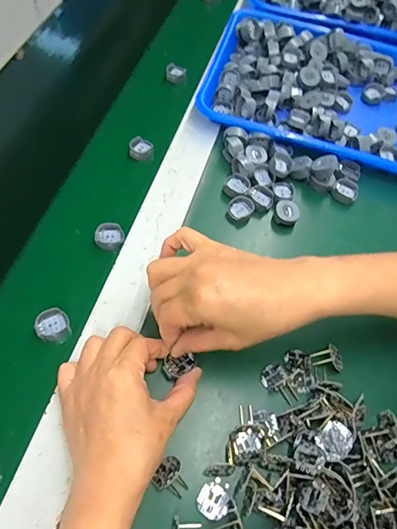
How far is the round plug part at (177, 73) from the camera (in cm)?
58.3
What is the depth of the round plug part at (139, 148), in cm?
50.4
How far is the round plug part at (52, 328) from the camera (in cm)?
38.4
